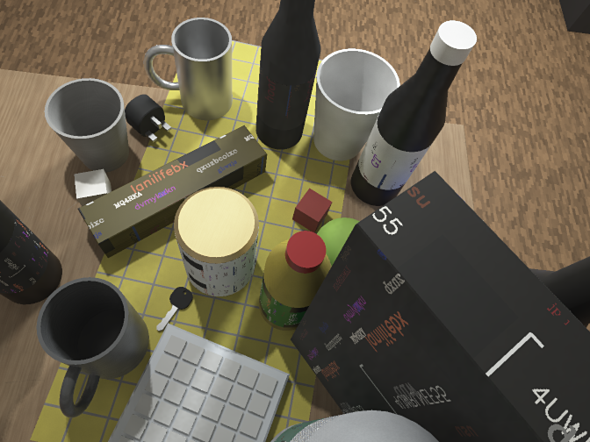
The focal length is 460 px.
how far the mug near x=197, y=75 from the surface at x=18, y=297
[1] 11.5 inches
[2] 24.4 inches
[3] 5.4 inches
Answer:
[1] 11.5 inches
how far the key near x=176, y=303 from the surface at x=265, y=177
[1] 16.1 inches
[2] 7.1 inches
[3] 10.7 inches
Answer:
[2] 7.1 inches
how far the surface at x=73, y=114 from the box near x=169, y=188
[1] 2.6 inches
[2] 1.2 inches
[3] 5.5 inches
Answer:
[3] 5.5 inches
